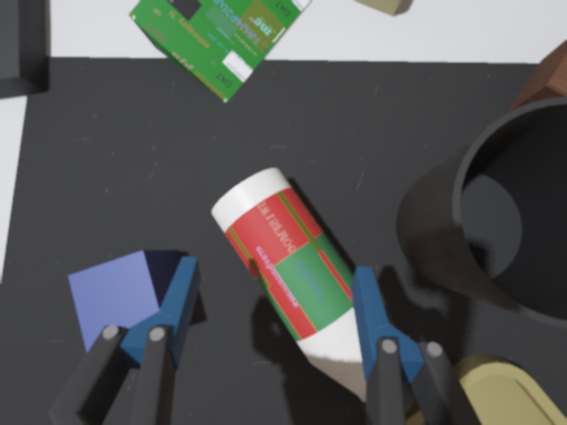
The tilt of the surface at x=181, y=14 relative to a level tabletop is 28°.
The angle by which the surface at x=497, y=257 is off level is 0°.
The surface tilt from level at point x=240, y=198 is 6°.
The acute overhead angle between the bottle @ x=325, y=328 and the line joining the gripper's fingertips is 52°.
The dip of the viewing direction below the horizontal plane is 82°.
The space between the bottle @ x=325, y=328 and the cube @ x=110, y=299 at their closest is 42 mm.
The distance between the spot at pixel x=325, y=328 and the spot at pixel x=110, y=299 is 124 mm.
